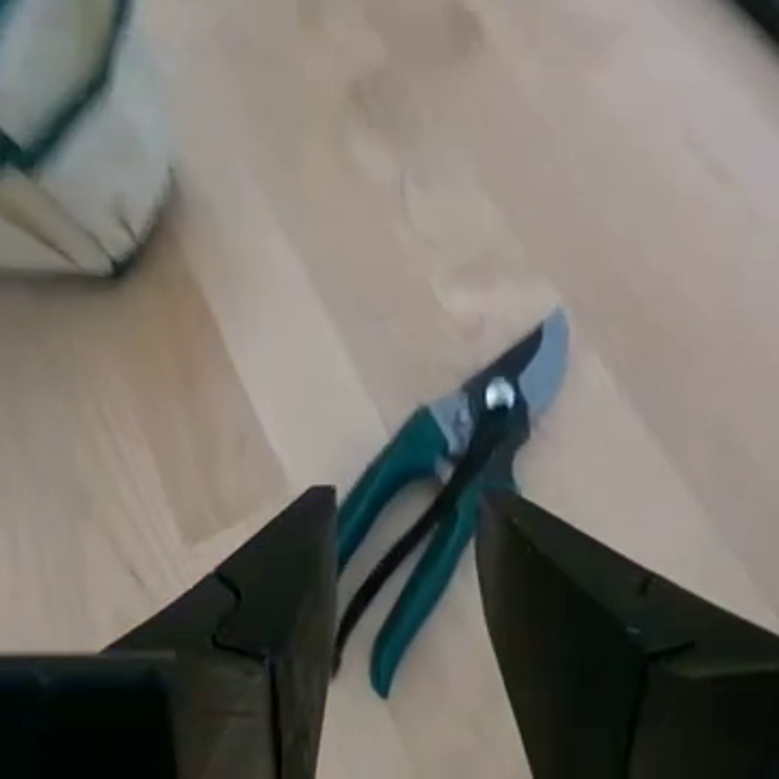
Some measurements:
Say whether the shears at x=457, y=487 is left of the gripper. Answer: no
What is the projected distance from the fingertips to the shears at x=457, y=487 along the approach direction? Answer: 14.0 cm
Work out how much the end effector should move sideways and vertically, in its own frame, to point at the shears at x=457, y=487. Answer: right: 3.6 cm and down: 7.1 cm
